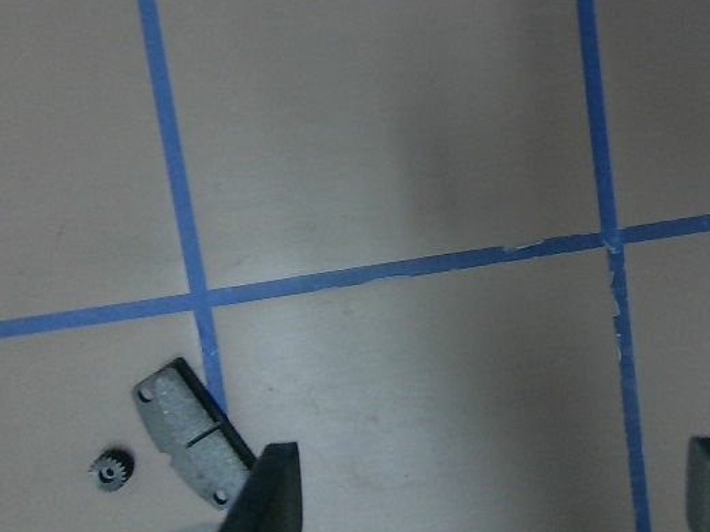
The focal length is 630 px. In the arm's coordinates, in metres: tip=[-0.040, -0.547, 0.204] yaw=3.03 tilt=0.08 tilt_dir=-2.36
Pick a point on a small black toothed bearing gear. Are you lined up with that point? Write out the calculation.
Small black toothed bearing gear: at (111, 469)
Where the gripper would land: (447, 305)
Error right in the image ≈ -0.198 m
Error up in the image ≈ -0.092 m
Image right, in the arm's axes = (cos(yaw), sin(yaw)) = (cos(3.03), sin(3.03)) = (-0.994, 0.111)
Image up, in the arm's axes = (-sin(yaw), cos(yaw)) = (-0.111, -0.994)
Move = error right × image right + error up × image up = -0.198 × (-0.994, 0.111) + (-0.092) × (-0.111, -0.994) = (0.207, 0.069) m
Goal = tip + move = (-0.040, -0.547) + (0.207, 0.069) = (0.167, -0.478) m
Length of the move = √(0.207² + 0.069²) = 0.218 m
Lined up (within 0.02 m)? 0.218 ≥ 0.02, so no
